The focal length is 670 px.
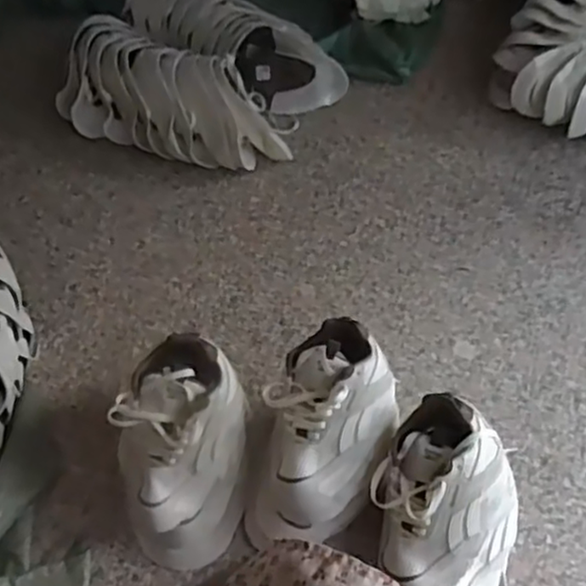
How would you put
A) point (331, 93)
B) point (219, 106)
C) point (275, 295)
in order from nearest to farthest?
point (275, 295) → point (219, 106) → point (331, 93)

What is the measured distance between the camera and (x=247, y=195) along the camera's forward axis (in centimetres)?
120.3

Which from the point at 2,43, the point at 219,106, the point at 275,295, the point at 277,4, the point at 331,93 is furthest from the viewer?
the point at 277,4

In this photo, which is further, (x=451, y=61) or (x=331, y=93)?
(x=451, y=61)

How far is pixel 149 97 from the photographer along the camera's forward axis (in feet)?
3.940

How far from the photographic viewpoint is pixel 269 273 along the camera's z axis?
1095 millimetres

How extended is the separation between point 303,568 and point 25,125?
1.200 m

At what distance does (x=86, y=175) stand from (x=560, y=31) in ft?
3.112

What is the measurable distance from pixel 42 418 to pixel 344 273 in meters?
0.511

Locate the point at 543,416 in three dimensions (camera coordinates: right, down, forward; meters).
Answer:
(0.351, 0.174, 0.950)

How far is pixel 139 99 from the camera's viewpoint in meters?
1.211

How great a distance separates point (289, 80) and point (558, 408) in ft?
2.580

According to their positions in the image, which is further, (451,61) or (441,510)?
(451,61)

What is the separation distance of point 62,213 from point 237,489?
604mm

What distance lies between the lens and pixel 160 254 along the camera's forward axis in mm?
1115

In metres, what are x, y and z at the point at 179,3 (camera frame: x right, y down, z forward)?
(-0.228, -0.581, 1.352)

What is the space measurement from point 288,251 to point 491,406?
0.405 metres

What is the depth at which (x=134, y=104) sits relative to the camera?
3.995 feet

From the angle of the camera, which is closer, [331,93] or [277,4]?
[331,93]

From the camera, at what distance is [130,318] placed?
3.377 feet

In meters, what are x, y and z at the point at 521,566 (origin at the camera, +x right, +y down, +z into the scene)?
(0.282, 0.337, 0.827)

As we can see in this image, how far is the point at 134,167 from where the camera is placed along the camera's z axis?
1238 millimetres

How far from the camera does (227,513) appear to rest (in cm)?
83.2
